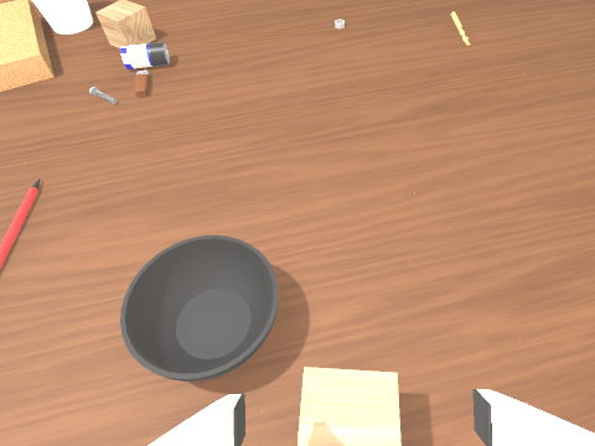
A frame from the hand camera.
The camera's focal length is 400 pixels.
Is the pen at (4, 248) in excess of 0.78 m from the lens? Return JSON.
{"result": false}
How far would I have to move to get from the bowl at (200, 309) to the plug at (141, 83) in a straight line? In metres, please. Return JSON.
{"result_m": 0.299}
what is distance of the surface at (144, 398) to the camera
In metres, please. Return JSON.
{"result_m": 0.268}
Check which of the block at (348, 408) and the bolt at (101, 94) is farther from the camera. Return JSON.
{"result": "bolt"}
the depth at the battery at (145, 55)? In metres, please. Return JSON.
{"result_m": 0.486}
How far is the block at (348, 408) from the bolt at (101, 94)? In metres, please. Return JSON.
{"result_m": 0.433}
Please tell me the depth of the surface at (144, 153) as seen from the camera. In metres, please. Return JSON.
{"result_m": 0.411}
